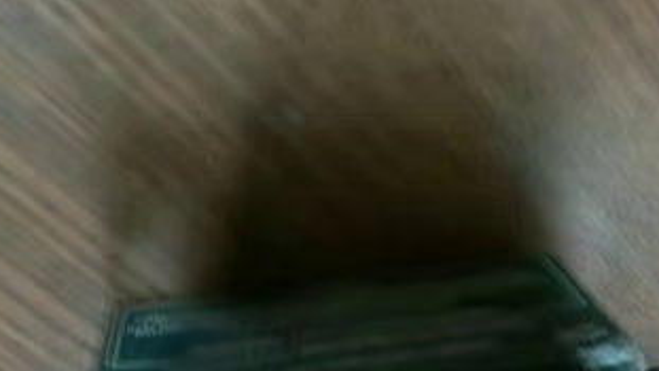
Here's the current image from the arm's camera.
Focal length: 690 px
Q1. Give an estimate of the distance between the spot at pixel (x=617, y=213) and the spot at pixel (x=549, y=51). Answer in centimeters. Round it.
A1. 3 cm

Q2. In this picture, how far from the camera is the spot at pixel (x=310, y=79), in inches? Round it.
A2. 3 in

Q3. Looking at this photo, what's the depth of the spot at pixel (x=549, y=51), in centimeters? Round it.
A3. 9 cm

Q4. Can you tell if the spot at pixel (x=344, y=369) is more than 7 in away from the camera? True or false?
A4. false

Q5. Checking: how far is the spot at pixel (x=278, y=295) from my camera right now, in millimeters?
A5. 95 mm

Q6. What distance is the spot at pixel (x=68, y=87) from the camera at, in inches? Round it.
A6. 3 in

